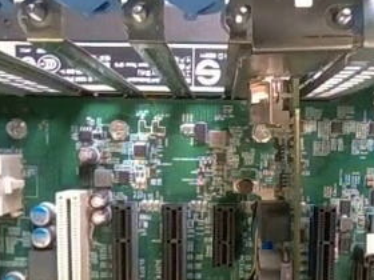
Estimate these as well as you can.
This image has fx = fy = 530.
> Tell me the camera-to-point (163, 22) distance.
0.110 meters
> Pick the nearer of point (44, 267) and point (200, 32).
Point (200, 32)
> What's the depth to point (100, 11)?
0.106 meters
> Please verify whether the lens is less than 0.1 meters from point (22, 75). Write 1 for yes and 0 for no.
0
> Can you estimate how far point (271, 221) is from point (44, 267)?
0.099 meters
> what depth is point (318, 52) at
0.113 meters
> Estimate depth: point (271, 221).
0.181 meters
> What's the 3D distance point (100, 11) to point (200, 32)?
0.020 meters
